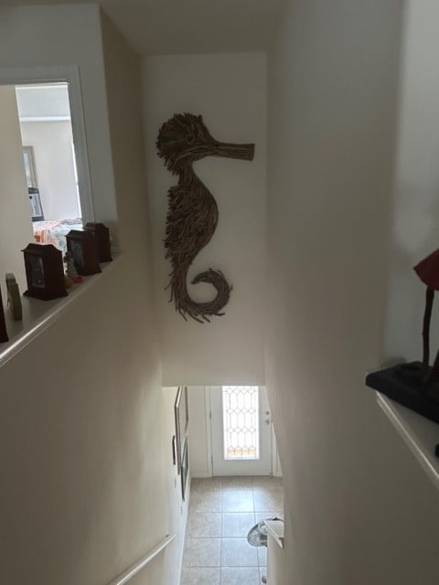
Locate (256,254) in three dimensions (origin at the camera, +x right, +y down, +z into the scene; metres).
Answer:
(0.25, -0.25, 3.07)

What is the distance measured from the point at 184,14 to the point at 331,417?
1867 mm

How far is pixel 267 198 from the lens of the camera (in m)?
2.87

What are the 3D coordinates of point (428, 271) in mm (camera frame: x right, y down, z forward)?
(319, -31, 707)

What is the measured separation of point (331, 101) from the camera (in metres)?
1.19

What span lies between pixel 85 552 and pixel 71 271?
3.32 feet

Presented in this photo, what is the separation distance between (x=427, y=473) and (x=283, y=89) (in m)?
1.82

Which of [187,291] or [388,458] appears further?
[187,291]

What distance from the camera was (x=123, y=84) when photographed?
239 centimetres

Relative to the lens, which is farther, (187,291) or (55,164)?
(55,164)

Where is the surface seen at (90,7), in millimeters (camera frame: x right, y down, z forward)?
(-545, -1201, 1951)

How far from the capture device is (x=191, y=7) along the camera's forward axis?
2.03 m

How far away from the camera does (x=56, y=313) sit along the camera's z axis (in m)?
1.42

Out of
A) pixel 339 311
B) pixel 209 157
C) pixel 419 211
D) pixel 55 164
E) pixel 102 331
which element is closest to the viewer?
pixel 419 211

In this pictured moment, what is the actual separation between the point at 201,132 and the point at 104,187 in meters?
0.91

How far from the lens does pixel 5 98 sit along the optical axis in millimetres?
3035

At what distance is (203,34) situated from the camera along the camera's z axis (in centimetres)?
239

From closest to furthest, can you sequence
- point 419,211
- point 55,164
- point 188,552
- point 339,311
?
point 419,211 → point 339,311 → point 188,552 → point 55,164

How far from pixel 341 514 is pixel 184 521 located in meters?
3.94

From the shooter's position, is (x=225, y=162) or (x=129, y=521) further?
(x=225, y=162)

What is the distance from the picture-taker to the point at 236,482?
220 inches

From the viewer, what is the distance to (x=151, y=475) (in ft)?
9.66

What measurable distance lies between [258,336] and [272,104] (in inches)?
59.8
